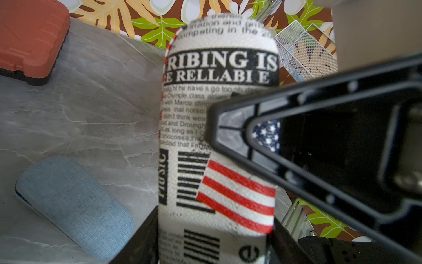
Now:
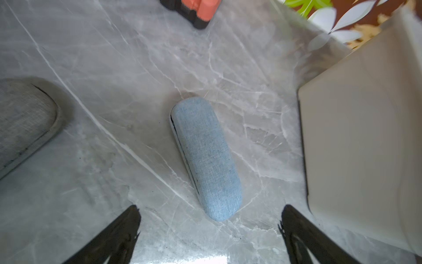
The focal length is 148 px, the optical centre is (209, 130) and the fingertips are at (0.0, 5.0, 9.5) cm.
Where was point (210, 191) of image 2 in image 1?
[89, 237]
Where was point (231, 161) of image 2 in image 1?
[110, 197]
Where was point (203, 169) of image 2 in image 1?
[75, 223]
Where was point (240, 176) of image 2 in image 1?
[131, 204]
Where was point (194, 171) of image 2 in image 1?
[65, 230]
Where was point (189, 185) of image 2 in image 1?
[71, 244]
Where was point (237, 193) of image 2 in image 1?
[125, 222]
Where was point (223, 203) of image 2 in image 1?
[110, 239]
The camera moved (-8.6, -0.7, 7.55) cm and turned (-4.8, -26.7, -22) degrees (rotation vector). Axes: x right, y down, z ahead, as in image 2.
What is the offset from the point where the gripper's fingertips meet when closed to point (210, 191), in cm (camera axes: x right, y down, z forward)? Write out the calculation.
Same point in image 1: (89, 237)
Lens distortion: small
With the camera's turn undone = (89, 237) rotated by (4.8, 26.7, 22) degrees = (159, 170)
Shift in x = 159 - 210 = -51 px
Pixels from centre = 159 - 209 = -50 px
Depth = (focal length * move right - pixels from centre * move ahead) / shift = (148 * (-8.6) - (-50) * 7.55) / (-51) = (-1272.8 - (-377.5)) / (-51) = -895.3 / (-51) = 17.6 cm
Right of the camera: about 0.0 cm
Down from the camera: about 6.7 cm
From the fingertips = (right, down, depth) - fingertips = (0.0, 6.7, 17.6) - (0.0, 5.0, 9.5) = (0.0, 1.7, 8.1) cm
If I closed now, would that point be between the fingertips? no
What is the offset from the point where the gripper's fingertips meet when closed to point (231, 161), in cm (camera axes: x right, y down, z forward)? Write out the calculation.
Same point in image 1: (110, 197)
Lens distortion: small
With the camera's turn undone = (110, 197) rotated by (4.8, 26.7, 22) degrees = (179, 151)
Shift in x = 179 - 231 = -52 px
Pixels from centre = 179 - 209 = -30 px
Depth = (focal length * move right - pixels from centre * move ahead) / shift = (148 * (-8.6) - (-30) * 7.55) / (-52) = (-1272.8 - (-226.5)) / (-52) = -1046.3 / (-52) = 20.1 cm
Right of the camera: about 3.0 cm
Down from the camera: about 3.9 cm
From the fingertips = (right, down, depth) - fingertips = (3.0, 3.9, 20.1) - (0.0, 5.0, 9.5) = (3.0, -1.1, 10.6) cm
If I closed now, would that point be between the fingertips? no
